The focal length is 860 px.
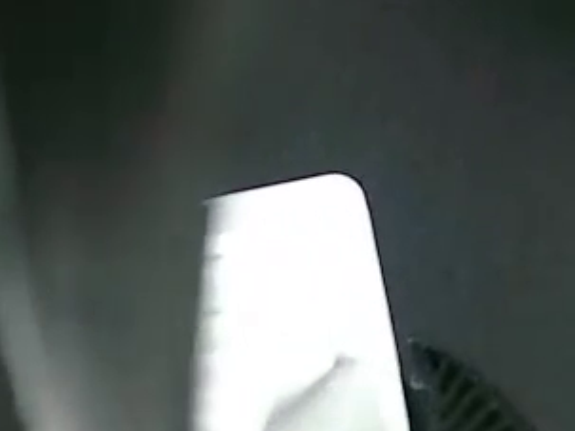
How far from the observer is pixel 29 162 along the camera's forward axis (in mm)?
154

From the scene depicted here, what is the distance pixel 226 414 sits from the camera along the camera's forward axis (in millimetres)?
117

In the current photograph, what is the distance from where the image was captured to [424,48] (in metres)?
0.21

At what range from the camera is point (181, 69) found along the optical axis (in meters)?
0.17

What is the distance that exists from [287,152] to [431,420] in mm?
89

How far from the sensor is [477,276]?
0.21 m

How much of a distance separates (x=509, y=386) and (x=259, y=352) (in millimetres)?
112

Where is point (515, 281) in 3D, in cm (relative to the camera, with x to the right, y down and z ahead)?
(5.8, 1.7, 21.6)

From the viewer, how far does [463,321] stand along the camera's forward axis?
0.21m

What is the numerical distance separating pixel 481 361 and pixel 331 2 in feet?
0.30

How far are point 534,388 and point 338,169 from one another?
0.256 ft

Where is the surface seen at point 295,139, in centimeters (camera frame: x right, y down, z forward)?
(0.2, -1.6, 18.7)

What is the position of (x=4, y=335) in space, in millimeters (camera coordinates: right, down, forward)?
(-49, 21, 152)

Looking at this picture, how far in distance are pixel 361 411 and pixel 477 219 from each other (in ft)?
0.35

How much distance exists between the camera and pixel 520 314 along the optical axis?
0.22 metres

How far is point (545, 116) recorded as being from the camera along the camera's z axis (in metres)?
0.23

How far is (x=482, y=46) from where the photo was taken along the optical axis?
0.22 metres
